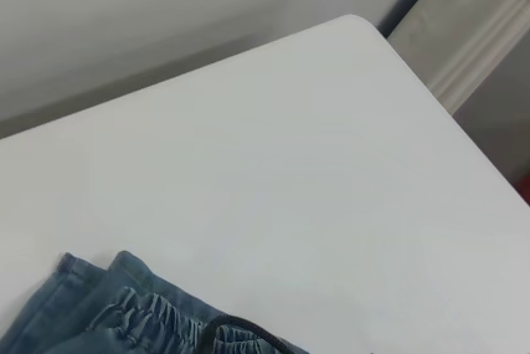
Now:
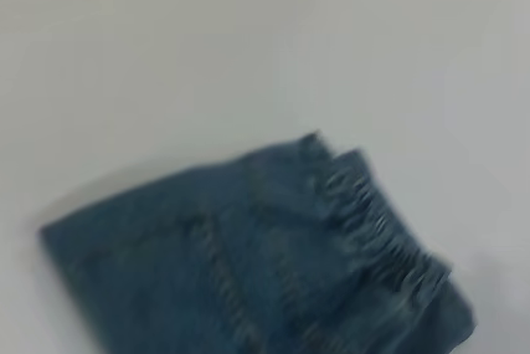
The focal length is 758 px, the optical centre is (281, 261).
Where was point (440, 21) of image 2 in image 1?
[335, 187]
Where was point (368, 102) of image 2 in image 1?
[276, 283]
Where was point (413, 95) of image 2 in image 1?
[321, 269]
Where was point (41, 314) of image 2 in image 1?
out of view
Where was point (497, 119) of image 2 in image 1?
[404, 288]
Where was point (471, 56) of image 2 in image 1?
[369, 222]
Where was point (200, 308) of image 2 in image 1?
out of view
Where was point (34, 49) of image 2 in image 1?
out of view
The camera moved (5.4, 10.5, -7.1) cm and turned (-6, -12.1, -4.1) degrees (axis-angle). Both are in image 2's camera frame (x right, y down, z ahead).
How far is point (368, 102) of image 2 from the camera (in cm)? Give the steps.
Match in image 1: (276, 283)
Lens distortion: small
Corrected for the turn = (276, 283) rotated by (6, 12.1, 4.1) degrees = (440, 208)
Disparity in y = 208 - 102 = 106 px
Pixels from centre = 208 - 261 = -53 px
Depth = (focal length * move down - pixels from centre * move ahead) / disparity = (758 * 10.5 - (-53) * (-7.1)) / 106 = (7959 - 376.3) / 106 = 7582.7 / 106 = 71.5 cm
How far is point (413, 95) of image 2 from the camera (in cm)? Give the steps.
Match in image 1: (321, 269)
Lens distortion: small
Corrected for the turn = (321, 269) rotated by (6, 12.1, 4.1) degrees = (489, 197)
Disparity in y = 197 - 95 = 102 px
Pixels from centre = 197 - 261 = -64 px
Depth = (focal length * move down - pixels from centre * move ahead) / disparity = (758 * 10.5 - (-64) * (-7.1)) / 102 = (7959 - 454.4) / 102 = 7504.6 / 102 = 73.6 cm
